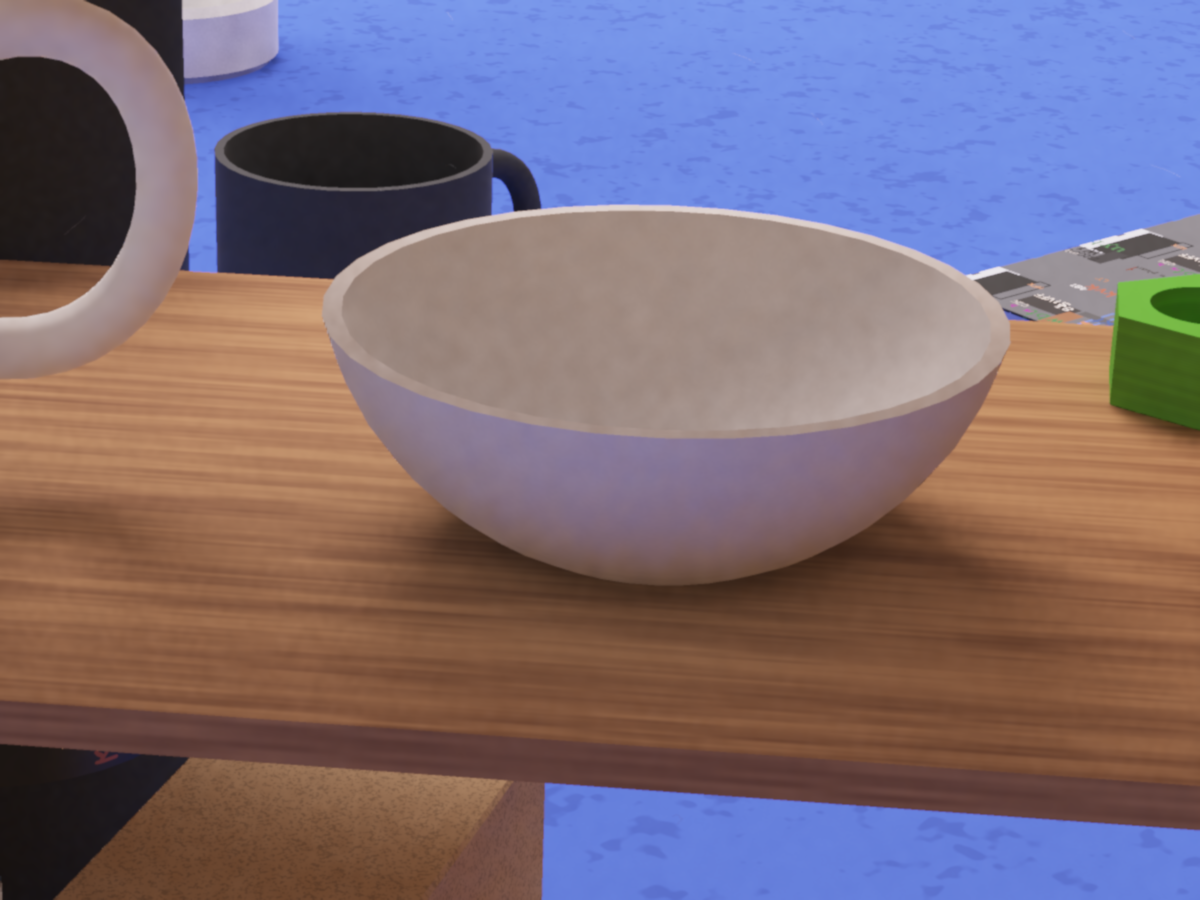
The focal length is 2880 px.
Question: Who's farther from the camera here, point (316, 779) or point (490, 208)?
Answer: point (490, 208)

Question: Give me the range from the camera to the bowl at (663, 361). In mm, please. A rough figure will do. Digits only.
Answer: 490

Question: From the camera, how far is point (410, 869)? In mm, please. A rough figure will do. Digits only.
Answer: 515

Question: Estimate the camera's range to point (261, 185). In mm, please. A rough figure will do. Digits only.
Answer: 886

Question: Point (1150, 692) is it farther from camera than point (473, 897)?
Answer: No

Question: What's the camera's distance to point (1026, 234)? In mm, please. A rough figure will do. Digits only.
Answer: 1143

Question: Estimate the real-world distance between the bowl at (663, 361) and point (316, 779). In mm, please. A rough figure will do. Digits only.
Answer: 114

